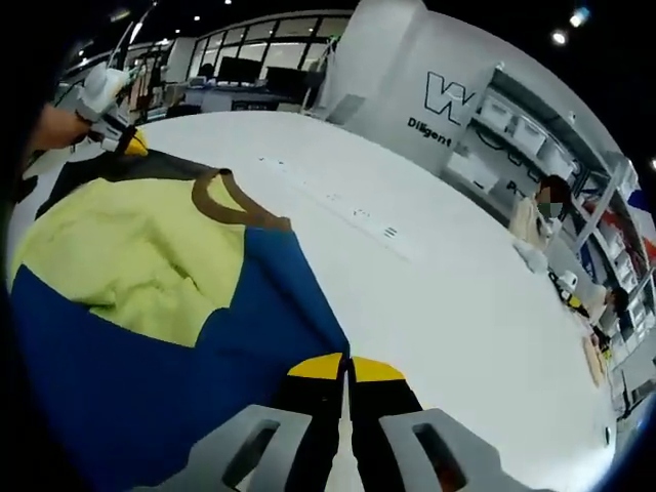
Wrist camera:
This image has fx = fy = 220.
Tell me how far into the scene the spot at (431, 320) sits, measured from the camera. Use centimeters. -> About 17.7 centimeters from the camera.
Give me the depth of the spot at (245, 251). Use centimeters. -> It's 15.8 centimeters away.
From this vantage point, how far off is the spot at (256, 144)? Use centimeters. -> Maybe 35.7 centimeters.
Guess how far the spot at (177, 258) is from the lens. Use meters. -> Roughly 0.125 meters.
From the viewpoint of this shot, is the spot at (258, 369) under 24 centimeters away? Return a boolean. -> true
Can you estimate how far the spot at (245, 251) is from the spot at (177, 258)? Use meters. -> Best guess: 0.055 meters.
